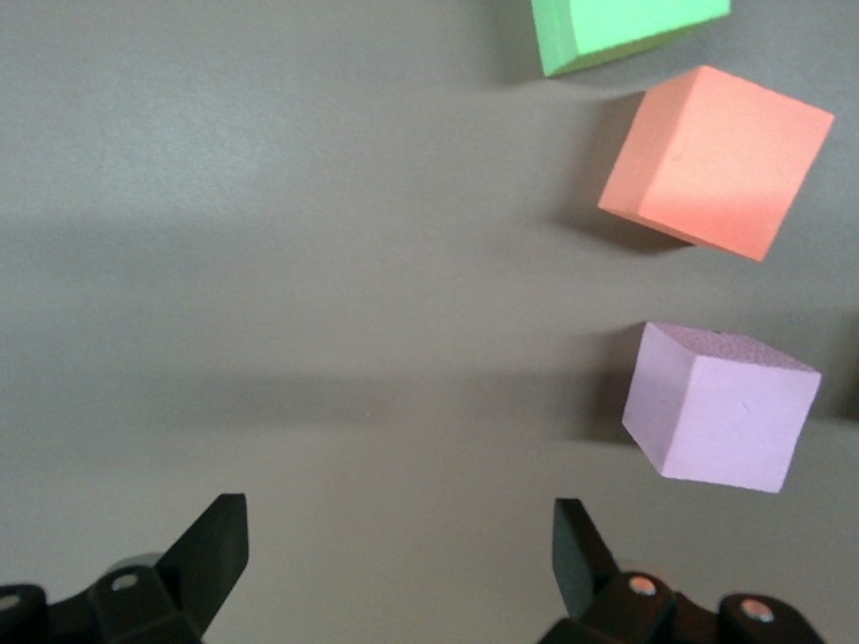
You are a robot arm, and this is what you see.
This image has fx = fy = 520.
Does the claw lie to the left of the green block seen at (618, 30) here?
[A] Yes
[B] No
[A]
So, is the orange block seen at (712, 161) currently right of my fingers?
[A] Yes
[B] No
[A]
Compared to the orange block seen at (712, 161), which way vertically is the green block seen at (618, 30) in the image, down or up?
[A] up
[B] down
[A]
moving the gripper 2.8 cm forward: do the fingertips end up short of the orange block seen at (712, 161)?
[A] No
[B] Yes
[B]
